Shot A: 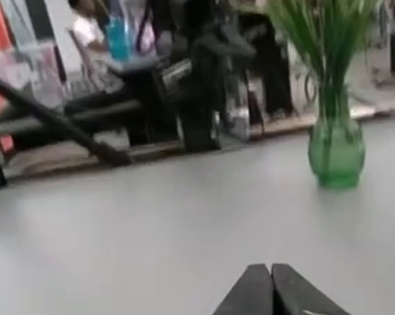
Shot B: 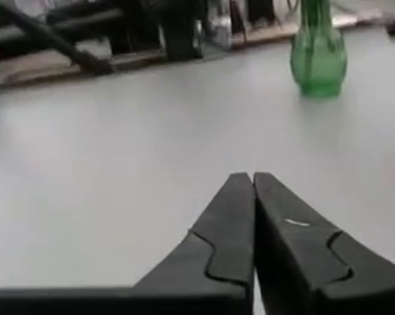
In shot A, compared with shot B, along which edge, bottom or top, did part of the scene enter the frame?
top

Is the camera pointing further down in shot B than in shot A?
yes

